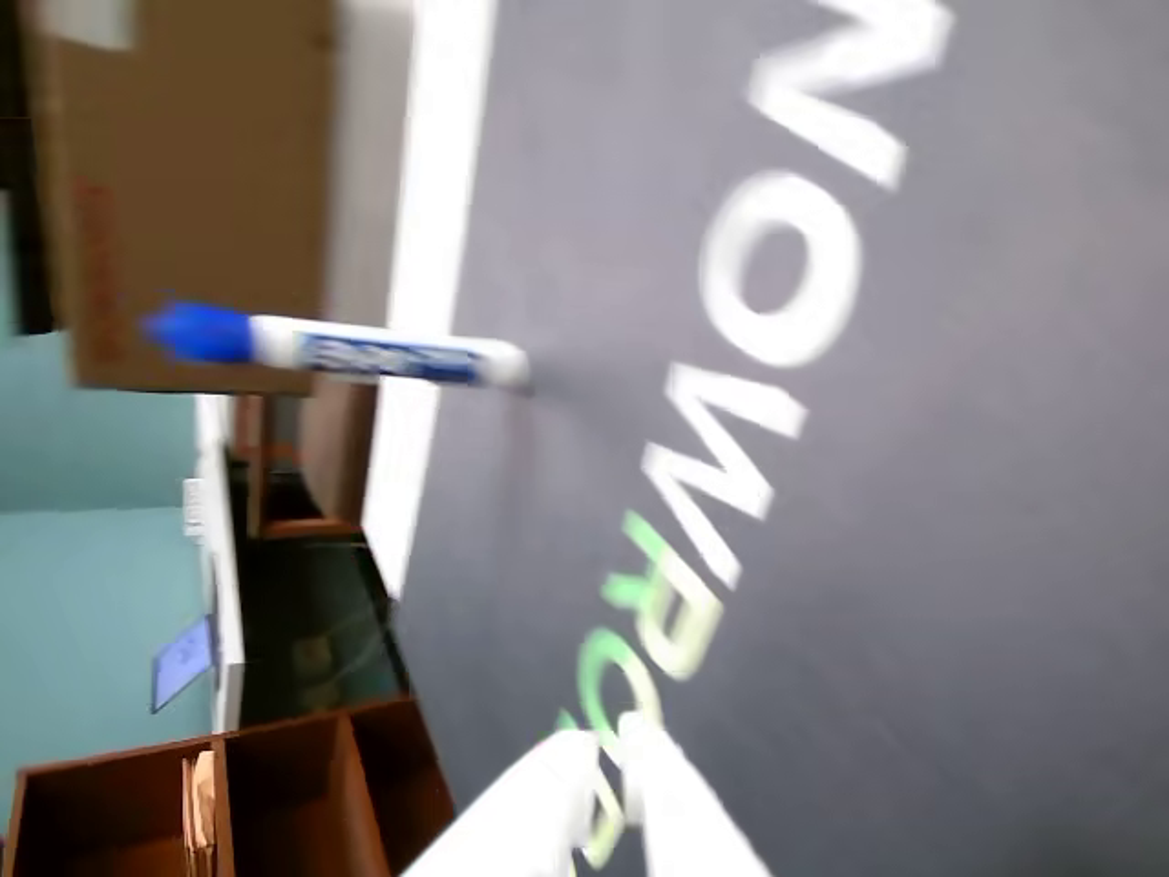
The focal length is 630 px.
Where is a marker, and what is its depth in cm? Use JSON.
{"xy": [338, 348], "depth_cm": 21.5}
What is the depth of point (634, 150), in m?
0.186
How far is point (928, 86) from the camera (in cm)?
11.4
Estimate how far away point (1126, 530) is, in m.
0.092
